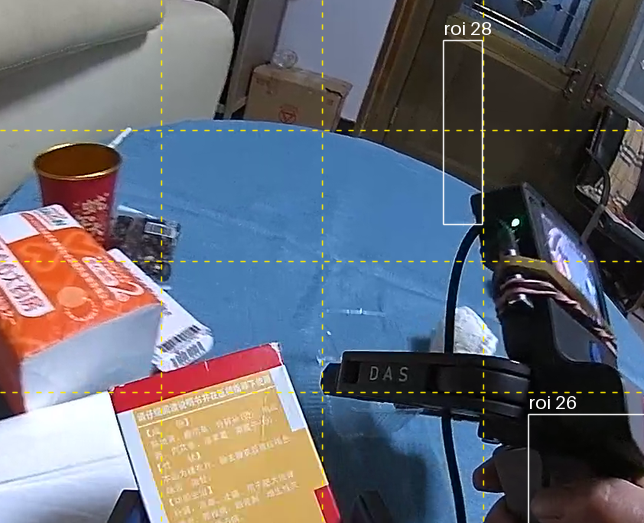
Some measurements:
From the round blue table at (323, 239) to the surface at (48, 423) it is 33.7cm.
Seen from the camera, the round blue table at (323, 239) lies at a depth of 48.4cm.
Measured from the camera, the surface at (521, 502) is 15.8cm away.
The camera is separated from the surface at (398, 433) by 30.6cm.
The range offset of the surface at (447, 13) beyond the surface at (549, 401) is 215.9cm.
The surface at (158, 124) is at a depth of 71.3cm.
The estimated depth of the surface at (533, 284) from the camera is 16.2cm.
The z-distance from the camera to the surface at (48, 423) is 19.0cm.
